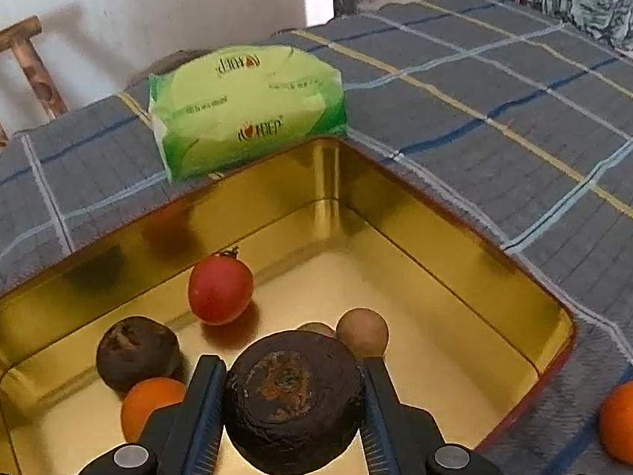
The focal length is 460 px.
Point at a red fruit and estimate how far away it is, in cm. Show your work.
Position in the image: (221, 280)
Endpoints: (192, 311), (246, 266)
Span in the image = √((246 - 192)² + (311 - 266)²) = 70 px
True span ≈ 3.4 cm
Distance = focal length · true span / span in the image = 460 · 3.4 / 70 = 22.3 cm
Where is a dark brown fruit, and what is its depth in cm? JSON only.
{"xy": [292, 392], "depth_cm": 10.5}
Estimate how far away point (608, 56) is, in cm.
45.6
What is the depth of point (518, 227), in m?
0.26
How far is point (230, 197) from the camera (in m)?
0.25
